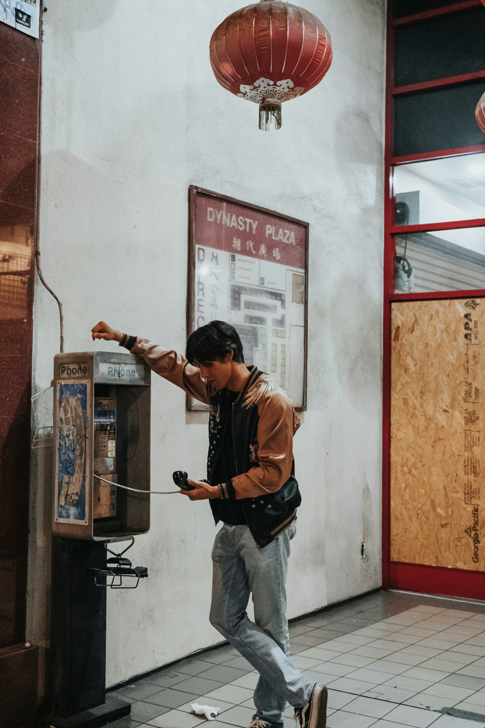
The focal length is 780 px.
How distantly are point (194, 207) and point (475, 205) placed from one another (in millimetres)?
2972

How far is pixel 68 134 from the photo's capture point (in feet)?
12.8

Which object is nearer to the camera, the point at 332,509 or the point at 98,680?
the point at 98,680

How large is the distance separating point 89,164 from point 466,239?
12.3 feet

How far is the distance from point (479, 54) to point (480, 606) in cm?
455

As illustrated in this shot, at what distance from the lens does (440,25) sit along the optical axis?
6.84 m

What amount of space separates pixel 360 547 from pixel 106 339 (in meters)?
3.63

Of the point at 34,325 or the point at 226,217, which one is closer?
the point at 34,325

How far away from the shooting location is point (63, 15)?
12.7 ft

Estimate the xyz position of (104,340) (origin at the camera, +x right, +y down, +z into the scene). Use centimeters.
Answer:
(-69, -12, 385)

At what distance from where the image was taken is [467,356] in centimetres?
647

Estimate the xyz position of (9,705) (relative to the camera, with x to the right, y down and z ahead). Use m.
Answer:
(-1.02, 1.49, 3.37)

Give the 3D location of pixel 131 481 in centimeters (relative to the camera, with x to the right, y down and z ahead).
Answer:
(-54, 57, 377)

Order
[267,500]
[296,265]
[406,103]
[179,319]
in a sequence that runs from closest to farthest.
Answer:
[267,500], [179,319], [296,265], [406,103]

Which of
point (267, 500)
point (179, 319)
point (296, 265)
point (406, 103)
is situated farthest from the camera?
point (406, 103)

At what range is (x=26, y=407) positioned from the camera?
11.8ft

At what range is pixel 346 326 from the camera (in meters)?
6.35

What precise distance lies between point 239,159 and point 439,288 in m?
2.40

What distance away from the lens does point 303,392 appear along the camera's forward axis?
5738 mm

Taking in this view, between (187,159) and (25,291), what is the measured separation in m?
1.56

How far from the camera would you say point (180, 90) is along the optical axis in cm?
465

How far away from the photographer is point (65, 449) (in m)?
3.50

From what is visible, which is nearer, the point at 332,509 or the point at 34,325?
the point at 34,325
